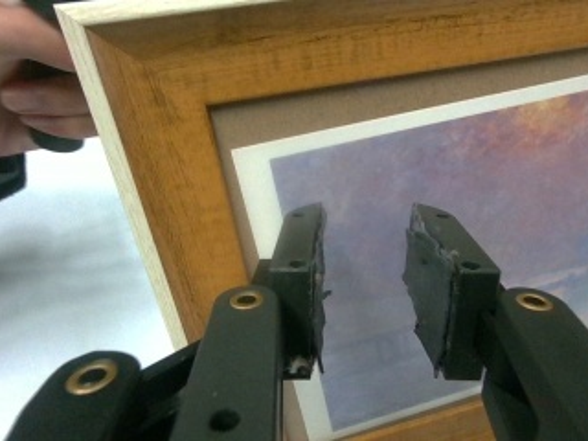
distance the spot at pixel (90, 407) to the spot at pixel (565, 109) (cm):
13.4
Distance (the spot at pixel (226, 160), the spot at pixel (144, 96)) (cm):
2.2
the spot at pixel (517, 342) vs the spot at pixel (226, 160) closest:
spot at pixel (517, 342)
distance from camera to the spot at pixel (90, 407) (cm):
5.4
the spot at pixel (144, 96) camera distance (cm):
8.6
viewer distance to the spot at pixel (565, 109) (cm):
11.2
depth of the spot at pixel (482, 52) (cm):
10.1
